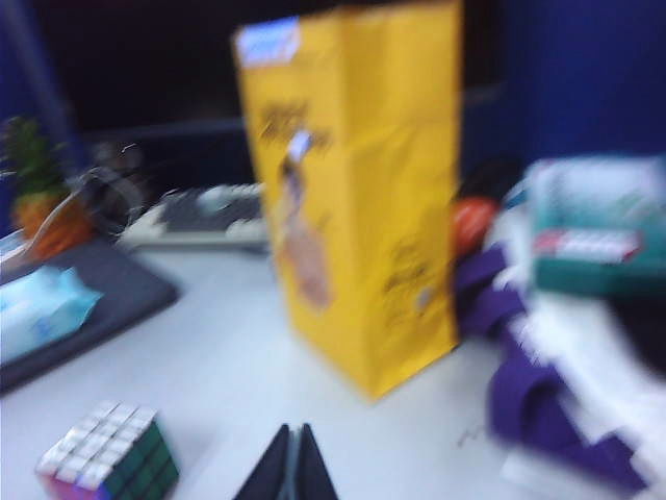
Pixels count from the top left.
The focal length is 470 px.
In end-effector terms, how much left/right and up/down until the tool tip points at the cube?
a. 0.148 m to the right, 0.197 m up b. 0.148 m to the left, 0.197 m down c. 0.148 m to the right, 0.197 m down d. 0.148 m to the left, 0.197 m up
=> b
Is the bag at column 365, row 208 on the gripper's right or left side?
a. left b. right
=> b
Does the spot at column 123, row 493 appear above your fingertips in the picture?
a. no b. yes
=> a
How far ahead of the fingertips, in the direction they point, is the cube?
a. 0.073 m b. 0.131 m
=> b
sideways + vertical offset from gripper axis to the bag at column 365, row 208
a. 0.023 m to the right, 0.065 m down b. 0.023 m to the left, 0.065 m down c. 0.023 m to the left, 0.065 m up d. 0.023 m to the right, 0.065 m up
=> a
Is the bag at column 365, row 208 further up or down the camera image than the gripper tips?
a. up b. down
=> a
